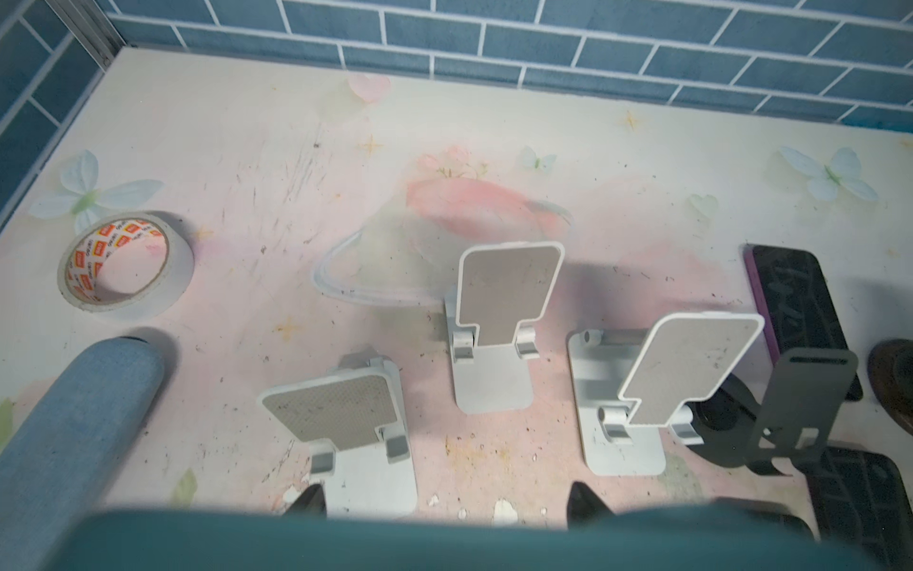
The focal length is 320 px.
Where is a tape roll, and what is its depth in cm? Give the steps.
Position in the image: (121, 229)
Edge pixels: (84, 232), (166, 308)
Span in pixels = √((166 - 84)² + (308 - 232)²) = 112 px
Real span ≈ 9.9 cm
Distance = focal length · real span / span in pixels = 320 · 9.9 / 112 = 28.3 cm
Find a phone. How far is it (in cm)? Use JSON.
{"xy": [791, 292], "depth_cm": 32.3}
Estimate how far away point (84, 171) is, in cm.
33.9
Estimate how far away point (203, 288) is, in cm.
29.9
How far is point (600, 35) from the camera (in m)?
0.395
